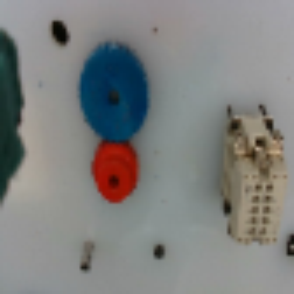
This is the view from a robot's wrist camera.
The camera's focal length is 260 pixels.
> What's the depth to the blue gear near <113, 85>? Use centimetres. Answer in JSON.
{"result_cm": 27.5}
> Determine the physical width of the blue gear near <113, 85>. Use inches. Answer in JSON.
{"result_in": 2.7}
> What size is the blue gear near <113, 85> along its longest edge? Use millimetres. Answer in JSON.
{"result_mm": 104}
